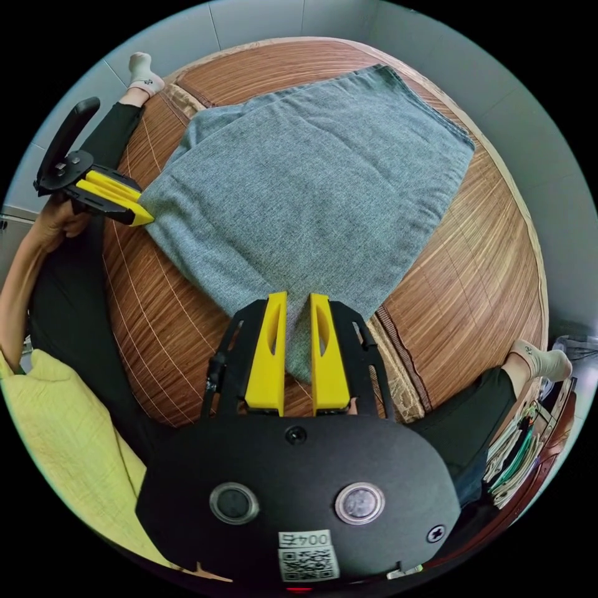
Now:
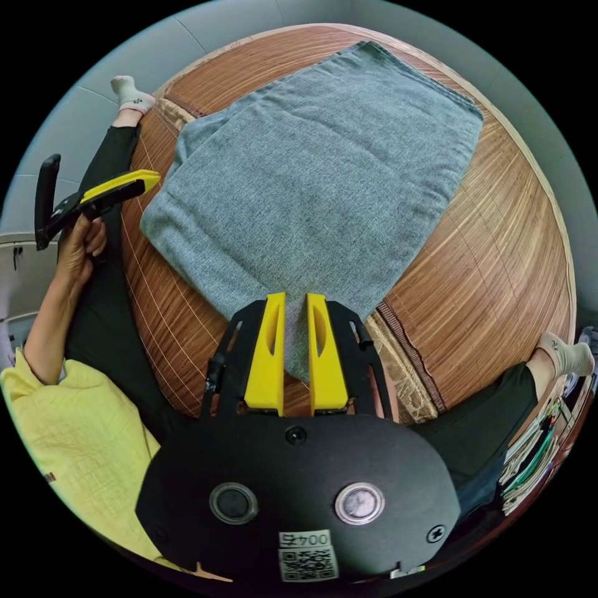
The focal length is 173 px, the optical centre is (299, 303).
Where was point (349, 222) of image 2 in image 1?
[356, 229]
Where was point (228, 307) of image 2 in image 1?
[229, 300]
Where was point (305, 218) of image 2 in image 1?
[316, 220]
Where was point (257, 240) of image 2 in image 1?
[267, 234]
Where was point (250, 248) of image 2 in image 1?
[259, 242]
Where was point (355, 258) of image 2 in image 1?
[359, 262]
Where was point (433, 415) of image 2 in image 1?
[421, 414]
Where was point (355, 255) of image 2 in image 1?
[359, 259]
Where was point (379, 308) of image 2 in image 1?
[377, 311]
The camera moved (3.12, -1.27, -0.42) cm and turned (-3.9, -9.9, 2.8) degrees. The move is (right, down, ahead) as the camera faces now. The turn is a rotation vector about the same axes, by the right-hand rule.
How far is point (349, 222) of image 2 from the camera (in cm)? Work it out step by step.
Same point in image 1: (356, 229)
Lens distortion: too large to triangulate
Depth by eye ≈ 13.9 cm
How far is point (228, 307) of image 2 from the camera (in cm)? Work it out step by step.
Same point in image 1: (229, 300)
Lens distortion: small
Without the rotation = (229, 300) rotated by (3.9, 9.9, -2.8) degrees = (261, 291)
Parallax in x = 261 − 228 = 33 px
Pixels from centre = 261 − 299 = -38 px
Depth = (focal length × move right − pixels from centre × move ahead) ÷ parallax = (173 × 3.12 − (-38) × (-0.42)) ÷ 33 = (539.76 − 15.96) ÷ 33 = 523.8 ÷ 33 = 15.9 cm
